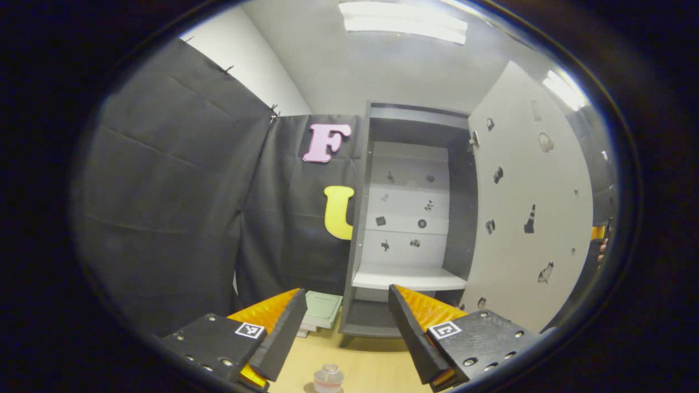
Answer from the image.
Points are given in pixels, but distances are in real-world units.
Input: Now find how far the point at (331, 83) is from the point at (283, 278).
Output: About 106.2 in.
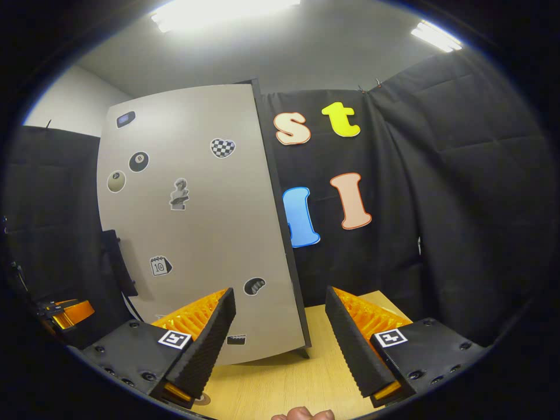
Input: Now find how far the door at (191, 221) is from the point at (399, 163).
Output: About 39.2 in.
